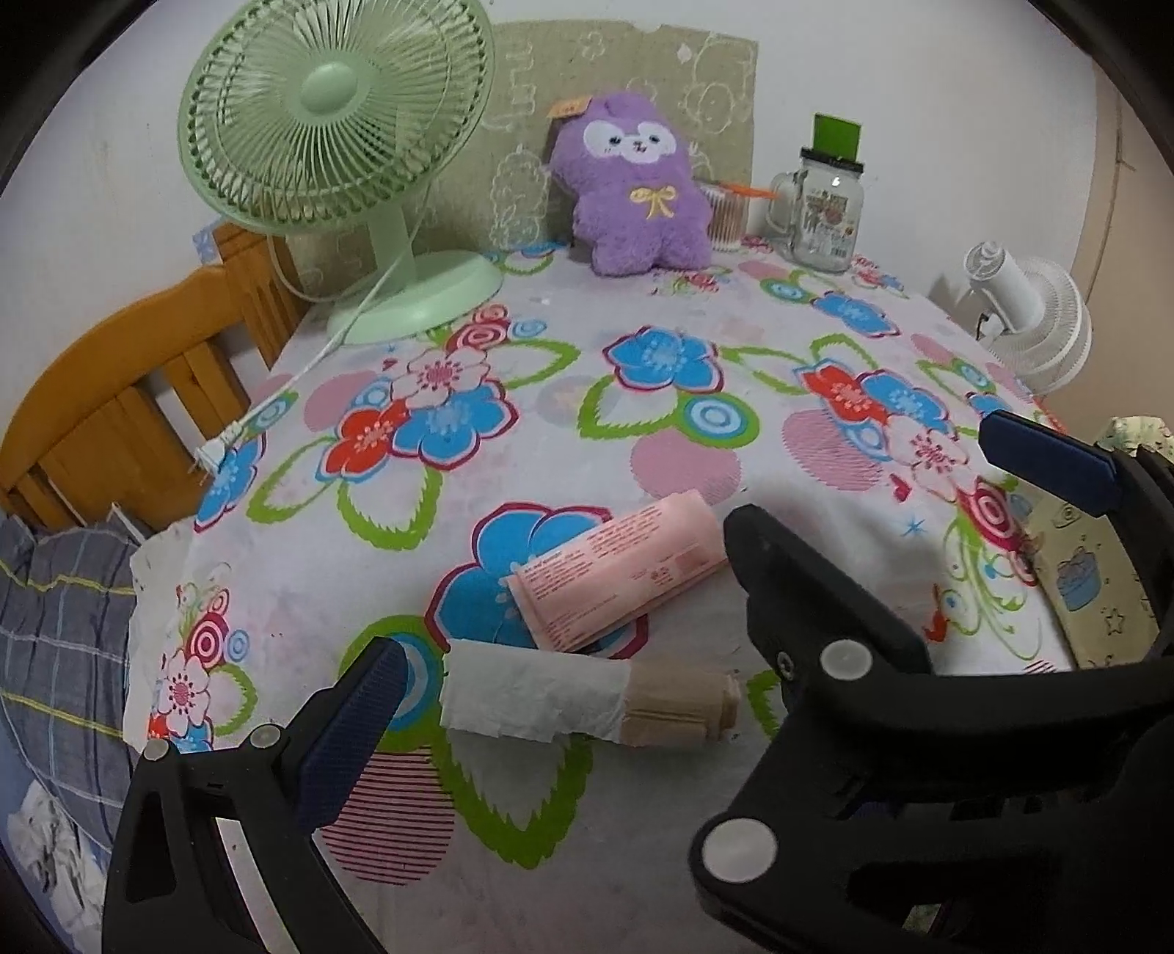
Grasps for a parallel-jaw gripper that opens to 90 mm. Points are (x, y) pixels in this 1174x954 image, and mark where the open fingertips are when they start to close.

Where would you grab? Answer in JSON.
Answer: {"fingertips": [[584, 780], [596, 636]]}

